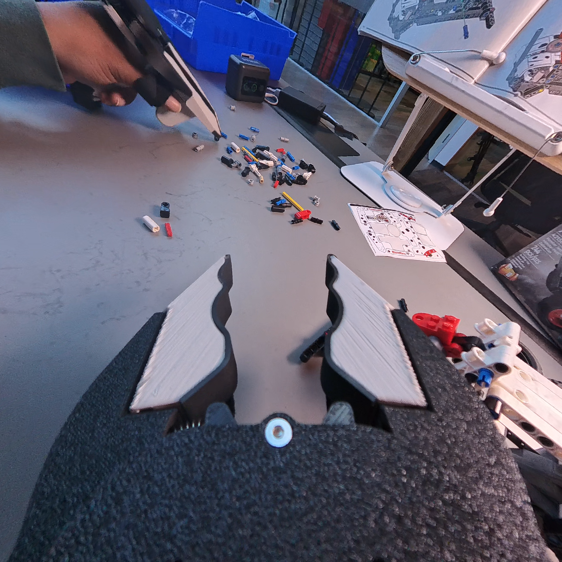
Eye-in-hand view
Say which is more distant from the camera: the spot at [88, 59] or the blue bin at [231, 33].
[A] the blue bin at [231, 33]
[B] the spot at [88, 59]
A
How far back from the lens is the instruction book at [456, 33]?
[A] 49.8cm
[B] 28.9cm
B
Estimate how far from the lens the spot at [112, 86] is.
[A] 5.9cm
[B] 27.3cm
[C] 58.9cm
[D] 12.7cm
B
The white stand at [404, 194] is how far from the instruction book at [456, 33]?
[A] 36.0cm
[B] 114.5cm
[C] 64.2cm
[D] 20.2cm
D
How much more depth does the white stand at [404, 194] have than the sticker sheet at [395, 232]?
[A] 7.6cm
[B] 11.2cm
A
